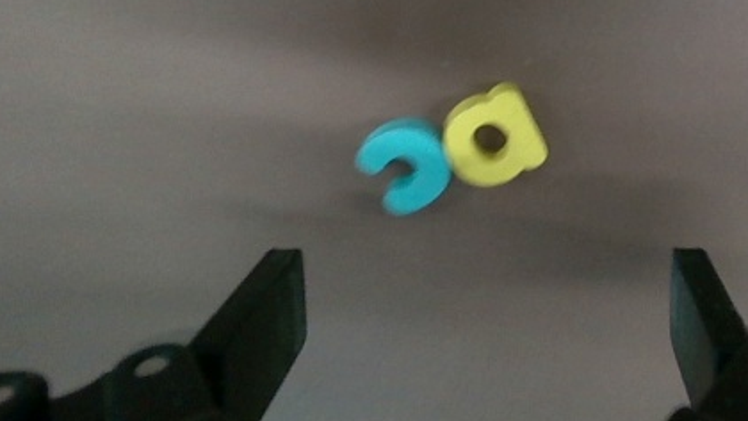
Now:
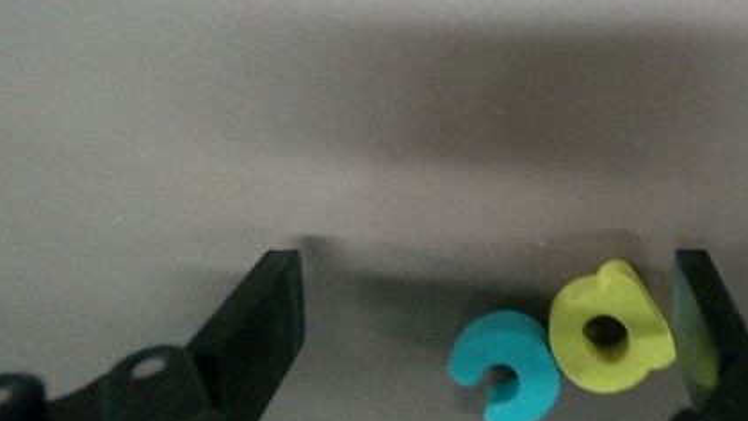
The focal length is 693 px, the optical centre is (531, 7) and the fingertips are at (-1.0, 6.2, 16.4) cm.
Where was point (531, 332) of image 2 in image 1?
[429, 134]
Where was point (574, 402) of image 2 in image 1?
[460, 194]
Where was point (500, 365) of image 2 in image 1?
[401, 160]
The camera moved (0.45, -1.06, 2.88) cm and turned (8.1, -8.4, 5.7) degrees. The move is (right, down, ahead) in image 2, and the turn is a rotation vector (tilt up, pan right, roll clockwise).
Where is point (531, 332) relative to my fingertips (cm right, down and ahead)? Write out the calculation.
In image 1: (429, 134)
Lens distortion: small
Corrected for the turn = (429, 134) rotated by (-8.1, 8.4, -5.7) degrees = (548, 242)
Shift in y = 242 - 332 = -90 px
Pixels from centre = 242 - 7 = 235 px
Depth = (focal length * move down - pixels from centre * move ahead) / shift = (693 * (-1.06) - 235 * 2.88) / (-90) = (-734.58 - 676.8) / (-90) = -1411.38 / (-90) = 15.7 cm
Right of the camera = (x - centre x) * depth / focal length = (531 - 531) * 15.7 / 693 = 0.0 cm
Down from the camera = (y - centre y) * depth / focal length = (332 - 7) * 15.7 / 693 = 7.4 cm
From the fingertips = (right, down, depth) - fingertips = (0.0, 7.4, 15.7) - (-1.0, 6.2, 16.4) = (1.0, 1.2, -0.7) cm
Would closing now pinch that exact spot? maybe
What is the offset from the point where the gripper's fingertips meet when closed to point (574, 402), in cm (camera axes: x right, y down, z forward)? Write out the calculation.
In image 1: (460, 194)
Lens distortion: small
Corrected for the turn = (460, 194) rotated by (-8.1, 8.4, -5.7) degrees = (586, 305)
Shift in y = 305 - 402 = -97 px
Pixels from centre = 305 - 7 = 298 px
Depth = (focal length * move down - pixels from centre * move ahead) / shift = (693 * (-1.06) - 298 * 2.88) / (-97) = (-734.58 - 858.24) / (-97) = -1592.82 / (-97) = 16.4 cm
Right of the camera = (x - centre x) * depth / focal length = (574 - 531) * 16.4 / 693 = 1.0 cm
Down from the camera = (y - centre y) * depth / focal length = (402 - 7) * 16.4 / 693 = 9.3 cm
From the fingertips = (right, down, depth) - fingertips = (1.0, 9.3, 16.4) - (-1.0, 6.2, 16.4) = (2.0, 3.1, 0.0) cm
Would closing now pinch that exact spot? no
